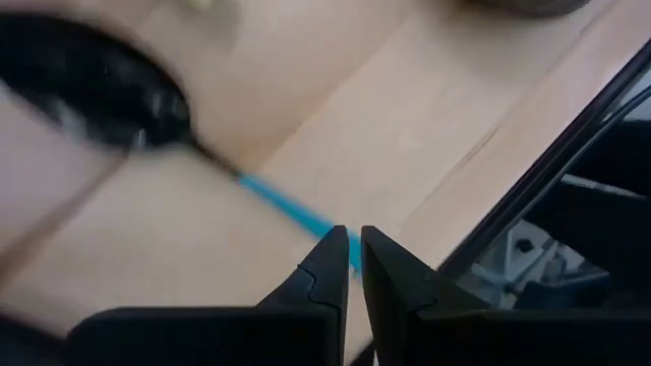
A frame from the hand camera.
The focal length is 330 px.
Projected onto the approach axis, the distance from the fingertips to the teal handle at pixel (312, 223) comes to 7 centimetres.
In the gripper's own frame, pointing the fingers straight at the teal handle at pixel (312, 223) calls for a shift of 2 centimetres to the left and 3 centimetres down.
